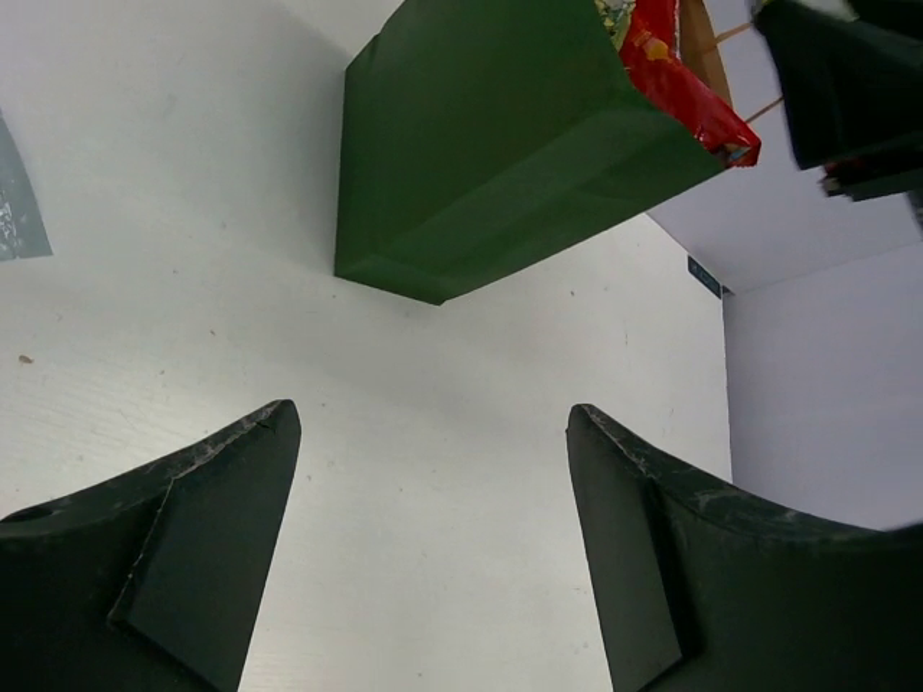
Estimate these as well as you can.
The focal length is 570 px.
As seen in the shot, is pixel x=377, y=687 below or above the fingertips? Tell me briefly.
In the shot, pixel x=377, y=687 is below the fingertips.
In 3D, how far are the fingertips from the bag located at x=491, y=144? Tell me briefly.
The gap between the jaw tips and the bag located at x=491, y=144 is about 0.236 m.
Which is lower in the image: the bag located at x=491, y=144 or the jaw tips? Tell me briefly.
The jaw tips are lower in the image.
